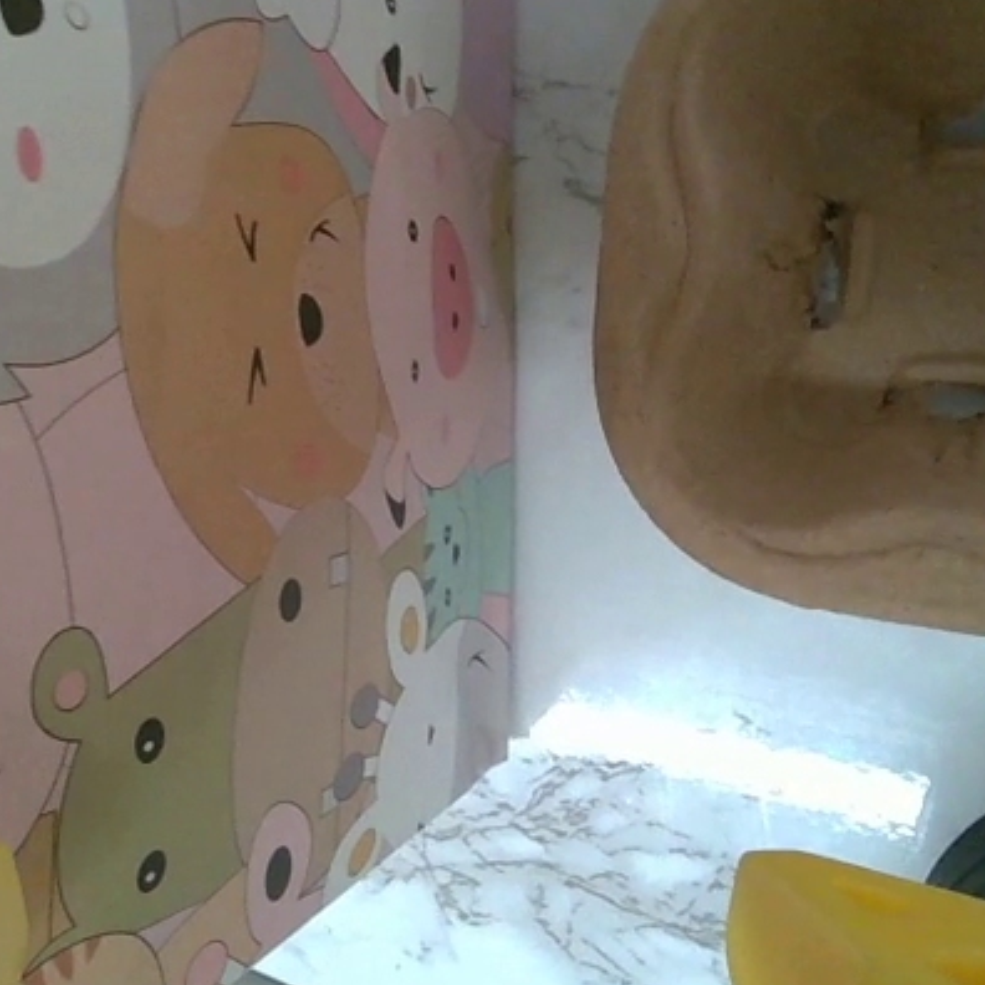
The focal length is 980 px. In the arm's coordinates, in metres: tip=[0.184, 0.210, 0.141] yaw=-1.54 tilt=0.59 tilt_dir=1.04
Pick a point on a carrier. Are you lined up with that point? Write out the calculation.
Carrier: pixel (894, 287)
Going straight down, the gripper lands at: (688, 620)
Offset right in the image ≈ 0.036 m
Offset up in the image ≈ 0.065 m
Image right, in the arm's axes = (cos(yaw), sin(yaw)) = (cos(-1.54), sin(-1.54)) = (0.031, -1.000)
Image up, in the arm's axes = (-sin(yaw), cos(yaw)) = (1.000, 0.031)
Move = offset right * image right + offset up * image up = 0.036 * (0.031, -1.000) + 0.065 * (1.000, 0.031) = (0.066, -0.034) m
Goal = tip + move = (0.184, 0.210) + (0.066, -0.034) = (0.250, 0.176) m
Length of the move = sqrt(0.066^2 + (-0.034)^2) = 0.074 m
Lined up (within 0.02 m)? 0.074 >= 0.02, so no
